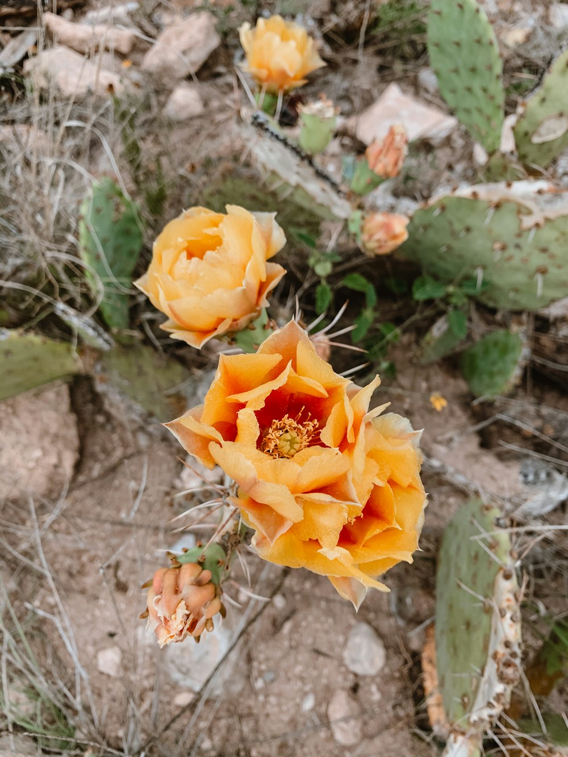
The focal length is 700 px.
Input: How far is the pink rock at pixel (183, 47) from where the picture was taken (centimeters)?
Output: About 74.0 centimeters
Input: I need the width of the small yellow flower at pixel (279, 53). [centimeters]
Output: About 5.8 centimeters
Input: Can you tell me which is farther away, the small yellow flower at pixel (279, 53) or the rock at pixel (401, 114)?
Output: The rock
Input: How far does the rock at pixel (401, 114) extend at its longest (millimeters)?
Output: About 112 millimeters
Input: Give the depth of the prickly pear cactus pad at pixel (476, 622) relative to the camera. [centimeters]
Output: About 43.8 centimeters
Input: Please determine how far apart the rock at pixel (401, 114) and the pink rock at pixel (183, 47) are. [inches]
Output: About 9.5 inches
